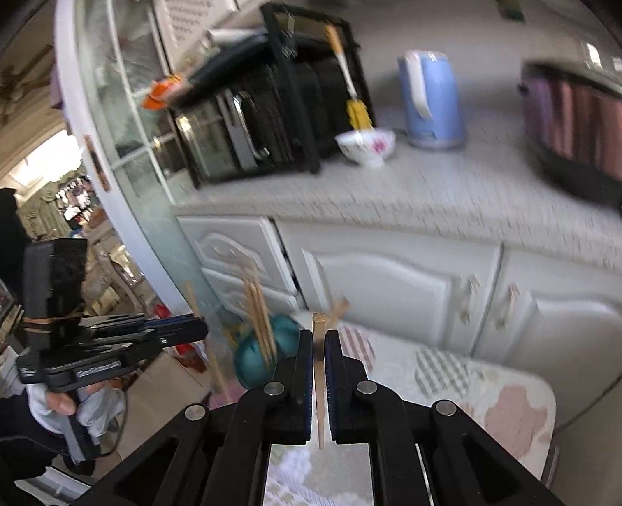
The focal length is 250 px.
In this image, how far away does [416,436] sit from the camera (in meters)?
0.057

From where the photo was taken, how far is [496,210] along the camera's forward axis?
0.253 meters

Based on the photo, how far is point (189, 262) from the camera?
897 millimetres

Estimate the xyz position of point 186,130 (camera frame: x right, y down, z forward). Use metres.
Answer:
(-0.395, -0.399, 0.677)

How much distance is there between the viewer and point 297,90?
0.423 m

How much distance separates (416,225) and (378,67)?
581mm

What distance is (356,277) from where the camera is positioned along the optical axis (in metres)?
0.498

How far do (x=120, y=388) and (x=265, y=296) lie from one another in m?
1.344

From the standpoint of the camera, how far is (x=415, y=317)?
46.4 cm

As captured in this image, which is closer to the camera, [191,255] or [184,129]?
[184,129]

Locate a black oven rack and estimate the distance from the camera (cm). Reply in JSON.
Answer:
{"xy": [295, 98], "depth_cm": 42.8}

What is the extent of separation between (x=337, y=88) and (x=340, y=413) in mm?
726

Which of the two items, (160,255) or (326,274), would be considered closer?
(326,274)

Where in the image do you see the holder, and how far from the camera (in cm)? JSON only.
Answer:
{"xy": [253, 352], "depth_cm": 36.3}

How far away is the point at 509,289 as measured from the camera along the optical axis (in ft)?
1.003

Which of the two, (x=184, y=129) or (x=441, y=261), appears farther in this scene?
(x=184, y=129)

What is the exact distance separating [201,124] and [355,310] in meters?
0.659

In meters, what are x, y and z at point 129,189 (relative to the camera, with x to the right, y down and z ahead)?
(-0.604, -0.227, 0.674)

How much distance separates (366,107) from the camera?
66.0cm
